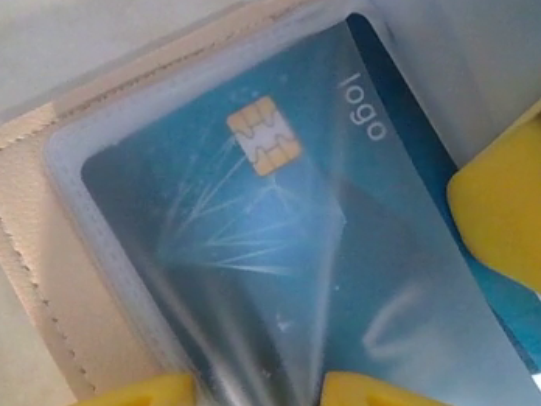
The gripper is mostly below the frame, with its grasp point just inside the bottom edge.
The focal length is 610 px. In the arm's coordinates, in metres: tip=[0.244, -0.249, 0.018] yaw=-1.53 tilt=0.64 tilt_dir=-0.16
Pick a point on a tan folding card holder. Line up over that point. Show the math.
Tan folding card holder: at (52, 268)
Going straight down, the gripper lands at: (257, 402)
Error right in the picture ≈ -0.033 m
Error up in the picture ≈ 0.020 m
Picture right, in the arm's axes = (cos(yaw), sin(yaw)) = (cos(-1.53), sin(-1.53)) = (0.041, -0.999)
Picture up, in the arm's axes = (-sin(yaw), cos(yaw)) = (0.999, 0.041)
Move = error right × picture right + error up × picture up = -0.033 × (0.041, -0.999) + 0.020 × (0.999, 0.041) = (0.019, 0.034) m
New position = tip + move = (0.244, -0.249) + (0.019, 0.034) = (0.263, -0.215) m
Distance to move = √(0.019² + 0.034²) = 0.039 m
Lined up already (within 0.02 m)? 0.039 ≥ 0.02, so no
